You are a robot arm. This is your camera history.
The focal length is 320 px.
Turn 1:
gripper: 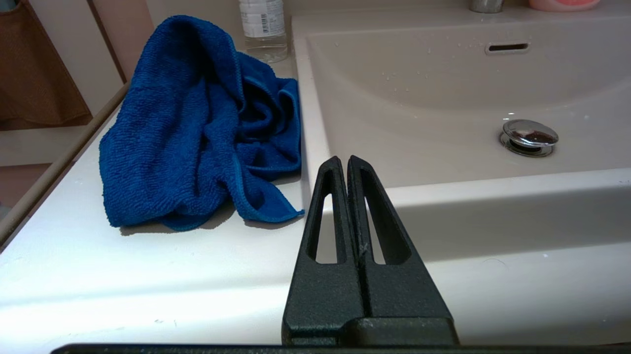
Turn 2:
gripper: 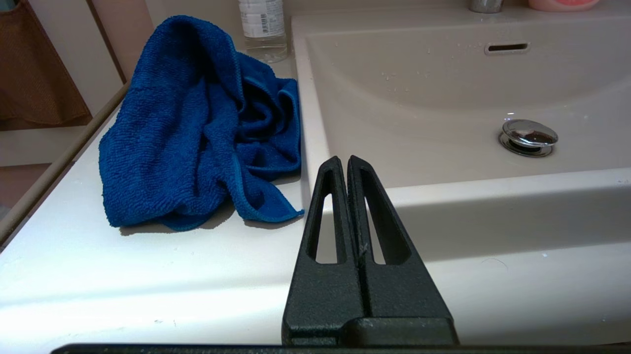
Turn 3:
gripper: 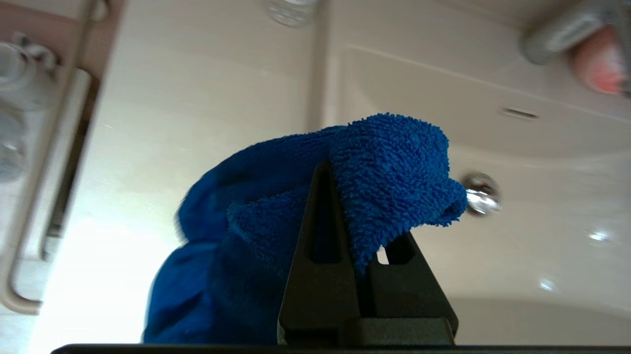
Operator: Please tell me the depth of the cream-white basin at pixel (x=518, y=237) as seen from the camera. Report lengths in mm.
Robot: 508 millimeters
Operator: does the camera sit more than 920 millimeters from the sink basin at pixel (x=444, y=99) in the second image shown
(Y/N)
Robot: N
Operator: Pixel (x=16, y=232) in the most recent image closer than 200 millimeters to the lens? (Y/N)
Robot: N
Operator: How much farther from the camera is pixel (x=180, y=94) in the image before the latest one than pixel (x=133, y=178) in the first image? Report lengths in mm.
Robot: 47 millimeters
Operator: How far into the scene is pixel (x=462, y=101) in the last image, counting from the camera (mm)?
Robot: 469 millimeters
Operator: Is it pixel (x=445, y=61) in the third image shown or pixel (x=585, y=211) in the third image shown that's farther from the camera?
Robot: pixel (x=585, y=211) in the third image shown
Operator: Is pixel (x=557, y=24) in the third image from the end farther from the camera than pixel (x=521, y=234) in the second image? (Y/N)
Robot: Y
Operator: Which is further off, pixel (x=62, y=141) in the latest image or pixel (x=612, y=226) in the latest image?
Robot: pixel (x=612, y=226) in the latest image
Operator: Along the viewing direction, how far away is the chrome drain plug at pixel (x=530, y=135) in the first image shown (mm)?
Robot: 413 millimeters
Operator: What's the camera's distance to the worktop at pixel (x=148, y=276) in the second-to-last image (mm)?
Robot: 203 millimeters
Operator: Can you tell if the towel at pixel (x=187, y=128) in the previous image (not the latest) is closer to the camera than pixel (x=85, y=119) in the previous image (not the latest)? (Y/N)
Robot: Y
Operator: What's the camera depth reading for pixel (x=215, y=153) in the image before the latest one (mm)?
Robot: 232 millimeters
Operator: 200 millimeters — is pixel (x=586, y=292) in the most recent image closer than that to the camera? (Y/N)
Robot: N
